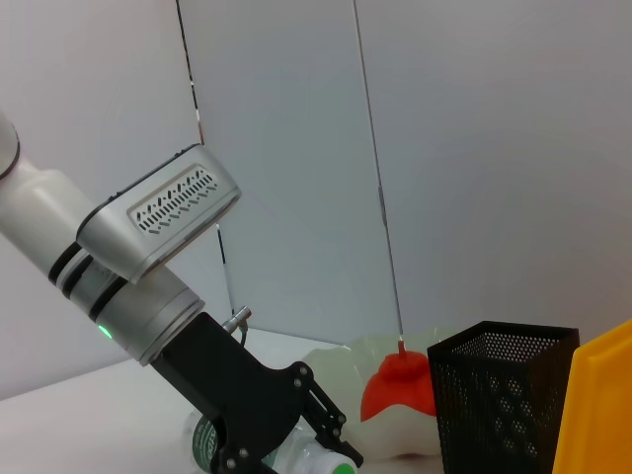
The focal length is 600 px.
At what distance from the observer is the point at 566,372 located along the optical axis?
37.9 cm

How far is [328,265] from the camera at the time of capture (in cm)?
82.5

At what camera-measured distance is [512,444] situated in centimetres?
36.8

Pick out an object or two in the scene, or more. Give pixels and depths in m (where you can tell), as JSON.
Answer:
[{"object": "bottle", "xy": [205, 443]}, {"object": "orange", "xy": [395, 387], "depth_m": 0.500}]

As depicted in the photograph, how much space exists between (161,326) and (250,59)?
1.924ft

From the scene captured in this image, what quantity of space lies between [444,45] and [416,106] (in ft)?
0.230

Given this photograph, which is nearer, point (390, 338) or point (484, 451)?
point (484, 451)

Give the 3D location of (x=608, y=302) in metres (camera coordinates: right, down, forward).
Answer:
(0.249, 0.056, 0.526)

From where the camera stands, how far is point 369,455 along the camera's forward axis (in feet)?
1.572

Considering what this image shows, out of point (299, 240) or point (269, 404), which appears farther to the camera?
point (299, 240)

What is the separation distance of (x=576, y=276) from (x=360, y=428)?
0.242 meters

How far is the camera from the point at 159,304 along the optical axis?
376 millimetres

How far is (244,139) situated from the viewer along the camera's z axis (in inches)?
36.31

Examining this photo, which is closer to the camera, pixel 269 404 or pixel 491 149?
pixel 269 404

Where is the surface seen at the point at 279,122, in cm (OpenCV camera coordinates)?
(-6.0, -16.3, 84.3)

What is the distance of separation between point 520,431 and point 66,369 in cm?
72.4

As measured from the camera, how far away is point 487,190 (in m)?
0.596

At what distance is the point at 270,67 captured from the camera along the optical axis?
834 millimetres
